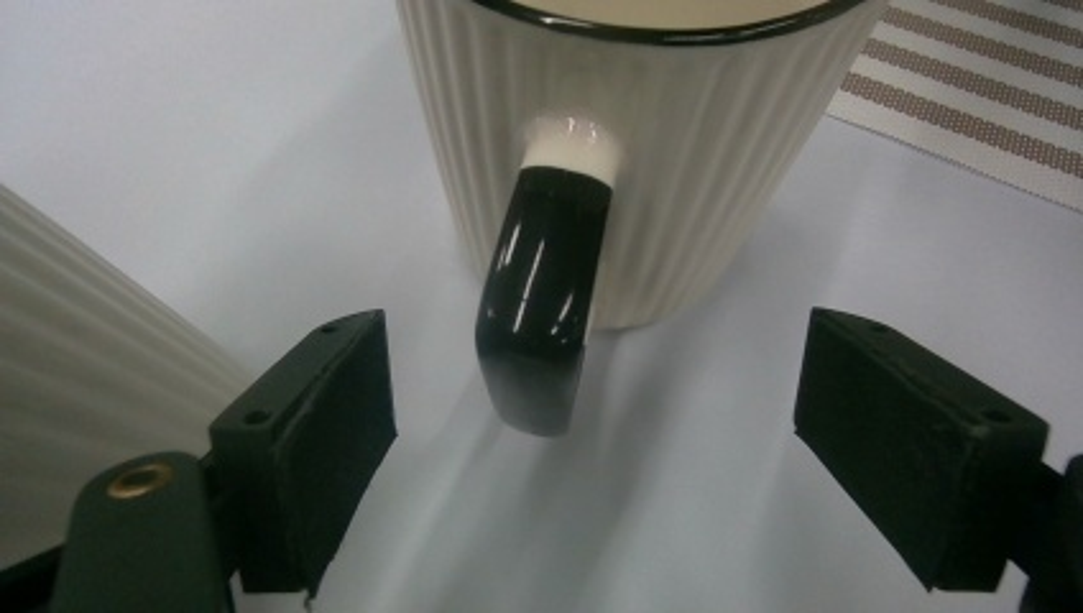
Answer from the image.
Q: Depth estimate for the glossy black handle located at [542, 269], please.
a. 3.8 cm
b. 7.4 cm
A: b
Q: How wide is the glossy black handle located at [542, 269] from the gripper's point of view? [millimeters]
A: 14 mm
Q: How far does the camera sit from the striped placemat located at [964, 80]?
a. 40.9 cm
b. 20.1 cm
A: b
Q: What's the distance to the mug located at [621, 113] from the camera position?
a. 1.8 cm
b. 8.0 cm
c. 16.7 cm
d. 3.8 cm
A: b
